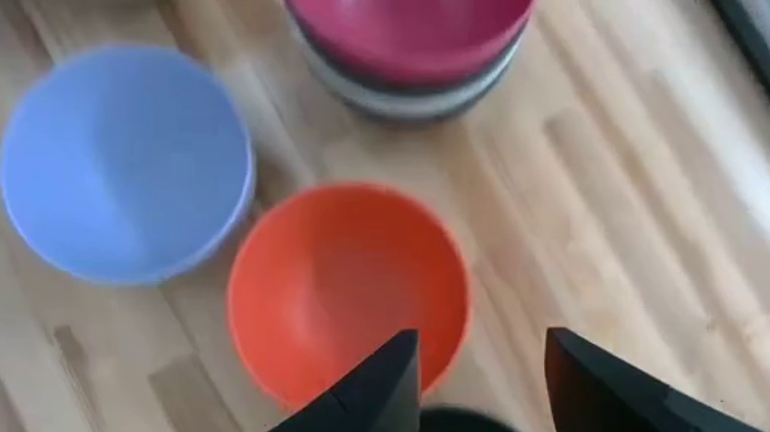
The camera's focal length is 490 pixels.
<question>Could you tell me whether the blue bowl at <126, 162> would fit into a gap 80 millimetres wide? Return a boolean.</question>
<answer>false</answer>
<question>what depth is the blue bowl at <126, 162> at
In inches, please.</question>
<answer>13.0</answer>
